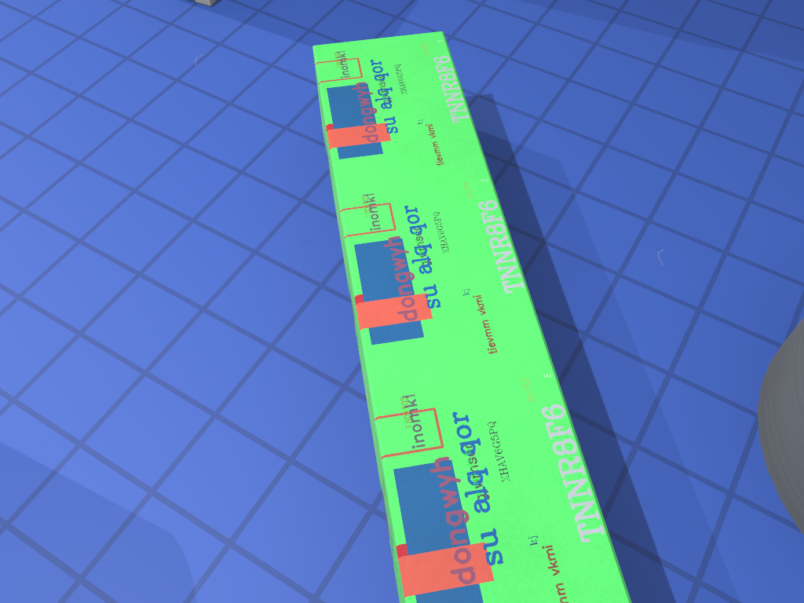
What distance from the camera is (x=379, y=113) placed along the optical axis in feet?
0.793

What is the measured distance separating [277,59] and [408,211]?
13.8 centimetres

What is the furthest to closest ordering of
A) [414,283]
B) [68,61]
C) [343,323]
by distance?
[68,61], [343,323], [414,283]

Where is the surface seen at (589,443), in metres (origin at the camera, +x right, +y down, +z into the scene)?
(0.054, 0.041, 0.219)

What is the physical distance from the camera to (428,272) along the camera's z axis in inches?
8.09

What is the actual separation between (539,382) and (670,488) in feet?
0.190

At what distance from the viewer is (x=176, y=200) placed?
0.274 meters

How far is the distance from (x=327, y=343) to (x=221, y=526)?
0.064m

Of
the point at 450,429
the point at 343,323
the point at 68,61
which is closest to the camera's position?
the point at 450,429

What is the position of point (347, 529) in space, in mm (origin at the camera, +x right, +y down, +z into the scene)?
(-15, 62, 205)

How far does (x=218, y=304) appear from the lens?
0.248 m

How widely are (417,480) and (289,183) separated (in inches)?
5.63

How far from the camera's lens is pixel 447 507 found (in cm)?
16.8

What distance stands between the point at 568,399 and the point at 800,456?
63 mm

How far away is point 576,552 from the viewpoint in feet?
0.533

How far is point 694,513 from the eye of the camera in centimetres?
20.7

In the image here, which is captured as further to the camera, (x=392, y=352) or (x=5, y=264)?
(x=5, y=264)

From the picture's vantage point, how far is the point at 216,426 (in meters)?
0.223

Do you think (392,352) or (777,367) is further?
(777,367)

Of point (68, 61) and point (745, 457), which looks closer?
point (745, 457)

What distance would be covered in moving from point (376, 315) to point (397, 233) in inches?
1.11

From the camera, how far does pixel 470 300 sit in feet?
0.657

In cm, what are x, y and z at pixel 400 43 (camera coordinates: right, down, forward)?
(-0.1, -9.0, 26.2)
